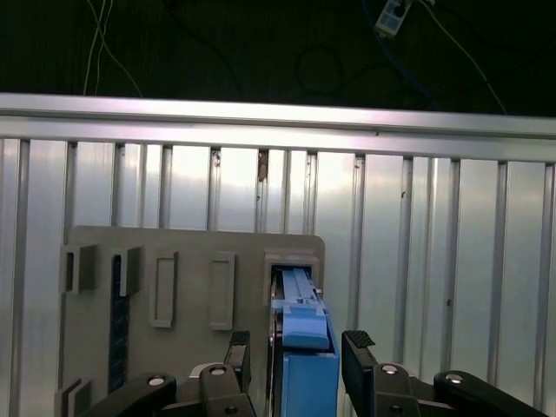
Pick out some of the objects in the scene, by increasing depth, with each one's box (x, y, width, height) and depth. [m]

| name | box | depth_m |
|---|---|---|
| dark blue strip | [109, 255, 20, 139] | 0.257 |
| gray plastic holder | [56, 227, 268, 190] | 0.272 |
| white power strip | [375, 0, 38, 37] | 1.085 |

